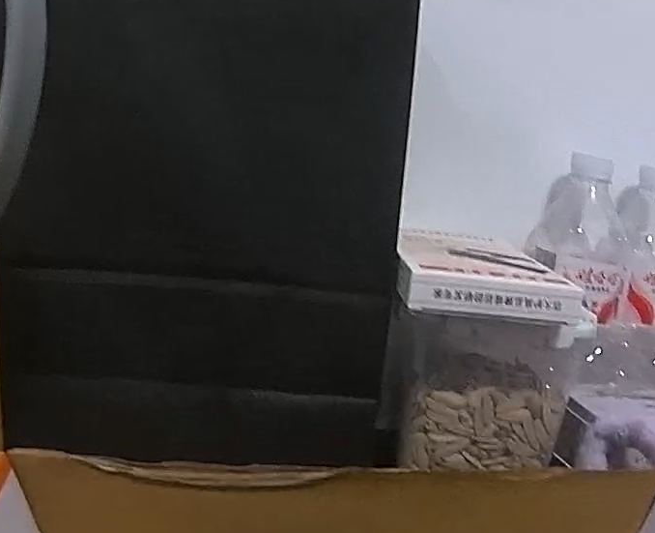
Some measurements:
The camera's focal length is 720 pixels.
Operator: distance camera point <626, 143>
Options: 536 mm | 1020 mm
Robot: 536 mm
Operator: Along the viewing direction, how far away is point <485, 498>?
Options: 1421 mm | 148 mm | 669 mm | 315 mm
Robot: 315 mm
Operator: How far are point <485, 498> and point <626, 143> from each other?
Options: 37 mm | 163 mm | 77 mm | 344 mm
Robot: 344 mm
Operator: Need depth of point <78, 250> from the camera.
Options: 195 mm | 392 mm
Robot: 392 mm
